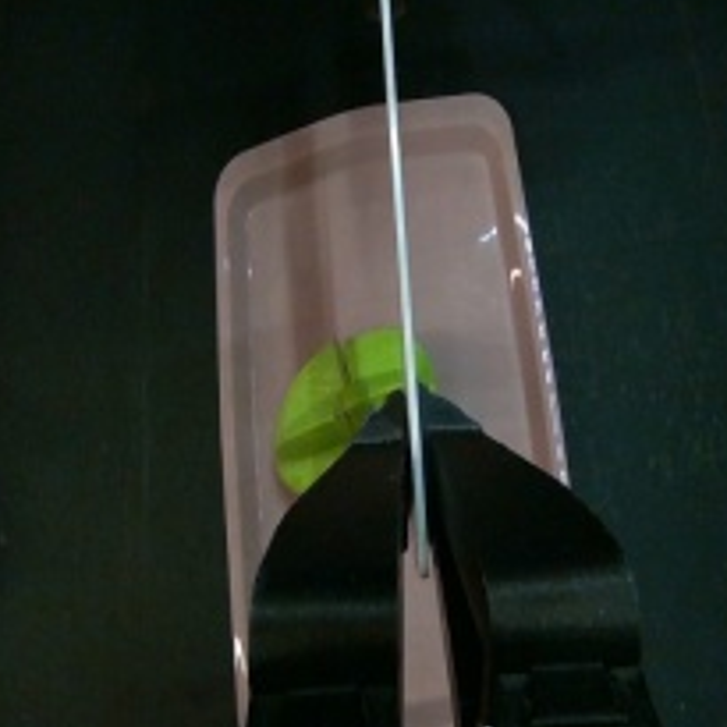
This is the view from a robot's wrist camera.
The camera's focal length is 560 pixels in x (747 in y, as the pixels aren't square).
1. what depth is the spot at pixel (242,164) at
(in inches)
11.6 in
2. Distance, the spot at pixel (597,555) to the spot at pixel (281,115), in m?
0.270 m
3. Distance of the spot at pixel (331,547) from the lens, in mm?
80 mm
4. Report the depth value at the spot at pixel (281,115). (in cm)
30.3 cm
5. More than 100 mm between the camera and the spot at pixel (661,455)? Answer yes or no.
Yes
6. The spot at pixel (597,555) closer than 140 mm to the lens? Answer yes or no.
Yes
